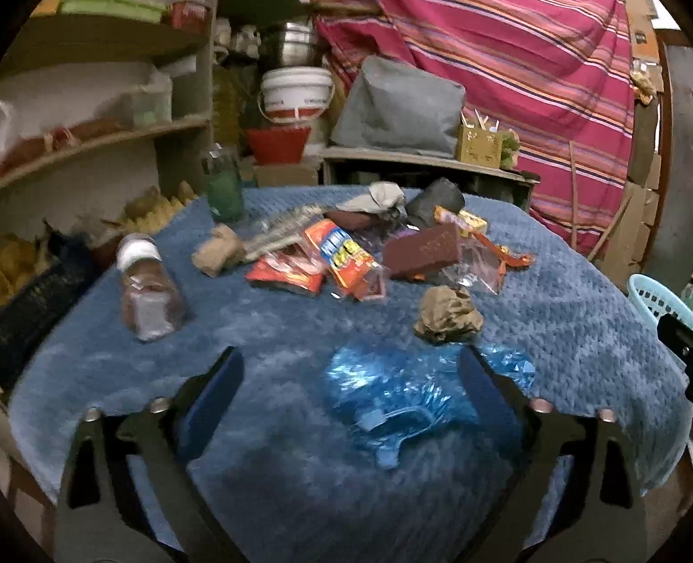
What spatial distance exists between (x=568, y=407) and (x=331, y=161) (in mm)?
901

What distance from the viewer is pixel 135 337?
0.606 ft

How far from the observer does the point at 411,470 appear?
0.114 metres

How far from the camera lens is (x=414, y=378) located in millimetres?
119

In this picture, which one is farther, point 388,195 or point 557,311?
point 388,195

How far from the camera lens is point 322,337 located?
20.4cm

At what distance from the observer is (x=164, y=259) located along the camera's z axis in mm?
305

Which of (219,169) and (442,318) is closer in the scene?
(442,318)

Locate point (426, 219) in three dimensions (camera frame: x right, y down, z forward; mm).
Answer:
(106, -81, 346)

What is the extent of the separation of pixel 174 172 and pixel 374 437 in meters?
0.991

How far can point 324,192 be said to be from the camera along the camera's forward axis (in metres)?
0.503

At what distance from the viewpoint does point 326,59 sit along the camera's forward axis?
0.962 m

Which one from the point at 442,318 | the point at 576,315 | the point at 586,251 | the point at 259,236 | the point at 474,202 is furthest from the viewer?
the point at 586,251

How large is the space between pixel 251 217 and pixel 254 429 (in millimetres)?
357

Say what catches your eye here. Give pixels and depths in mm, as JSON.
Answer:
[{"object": "blue blanket", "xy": [282, 328], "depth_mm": 211}, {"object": "blue plastic bag", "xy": [393, 390], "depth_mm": 116}, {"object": "snack wrappers", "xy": [331, 262], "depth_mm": 260}, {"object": "brown paper ball", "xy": [447, 315], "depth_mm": 173}]

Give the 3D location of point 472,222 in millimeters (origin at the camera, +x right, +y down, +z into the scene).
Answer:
(187, -86, 371)

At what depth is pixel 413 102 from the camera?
0.766 metres

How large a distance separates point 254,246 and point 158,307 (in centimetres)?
14.0
